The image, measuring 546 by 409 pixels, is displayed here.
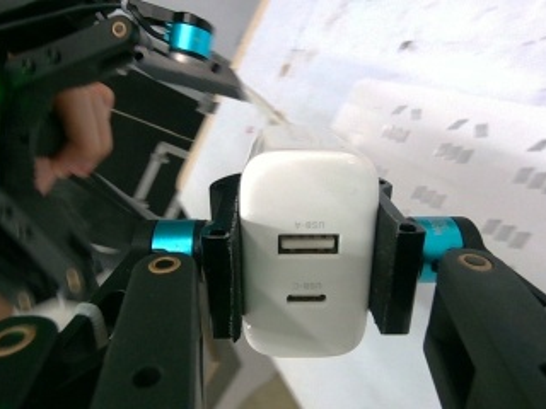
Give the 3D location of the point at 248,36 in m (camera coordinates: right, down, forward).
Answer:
(-0.036, -0.244, 0.536)

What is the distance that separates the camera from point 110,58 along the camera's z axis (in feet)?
0.435

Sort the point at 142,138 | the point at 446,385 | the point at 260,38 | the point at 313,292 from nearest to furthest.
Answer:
the point at 446,385, the point at 313,292, the point at 260,38, the point at 142,138

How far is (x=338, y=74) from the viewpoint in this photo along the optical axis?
0.334 metres

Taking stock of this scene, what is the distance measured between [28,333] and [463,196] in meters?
0.178

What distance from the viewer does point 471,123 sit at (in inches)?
7.31

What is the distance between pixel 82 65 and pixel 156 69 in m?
0.025

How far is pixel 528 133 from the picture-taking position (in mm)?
163

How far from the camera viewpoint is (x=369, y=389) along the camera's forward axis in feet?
0.704

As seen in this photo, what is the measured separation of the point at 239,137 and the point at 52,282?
334 millimetres

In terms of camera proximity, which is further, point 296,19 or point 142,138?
point 142,138

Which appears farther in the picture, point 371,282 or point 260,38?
point 260,38

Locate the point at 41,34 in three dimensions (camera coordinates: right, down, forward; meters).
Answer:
(-0.084, -0.062, 0.131)

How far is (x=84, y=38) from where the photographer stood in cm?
12.6

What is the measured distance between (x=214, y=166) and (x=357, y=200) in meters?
0.419

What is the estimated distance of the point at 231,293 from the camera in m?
0.082

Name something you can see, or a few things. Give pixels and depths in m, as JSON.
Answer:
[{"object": "white USB charger", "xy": [309, 247], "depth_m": 0.090}]

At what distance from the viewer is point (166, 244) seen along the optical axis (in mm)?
86
